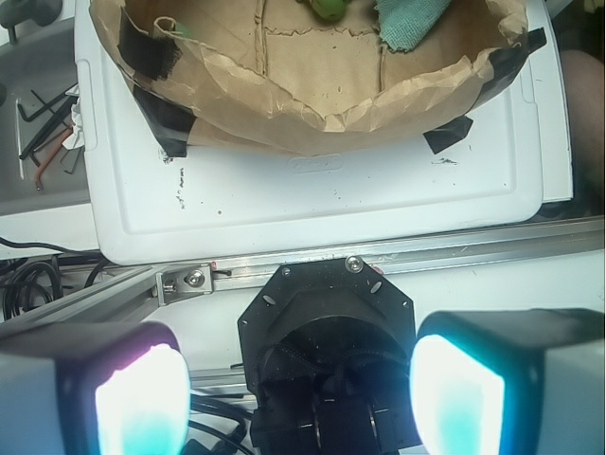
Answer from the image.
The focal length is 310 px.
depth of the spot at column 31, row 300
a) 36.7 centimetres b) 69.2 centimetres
a
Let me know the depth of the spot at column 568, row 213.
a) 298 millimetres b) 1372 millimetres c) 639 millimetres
a
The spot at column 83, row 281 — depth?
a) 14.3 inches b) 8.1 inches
a
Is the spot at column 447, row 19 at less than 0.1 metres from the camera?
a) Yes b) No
b
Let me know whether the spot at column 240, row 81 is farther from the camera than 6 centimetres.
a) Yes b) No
a
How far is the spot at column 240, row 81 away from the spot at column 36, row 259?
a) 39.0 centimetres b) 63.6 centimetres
a
